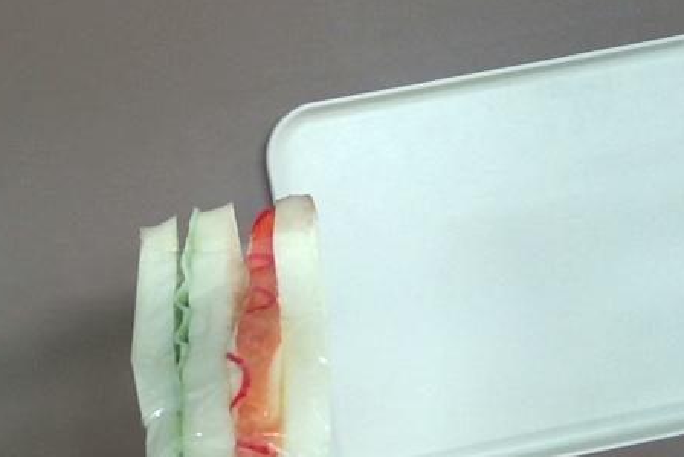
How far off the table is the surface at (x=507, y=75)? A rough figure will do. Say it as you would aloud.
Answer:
zero centimetres
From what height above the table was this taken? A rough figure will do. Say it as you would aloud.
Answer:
forty centimetres
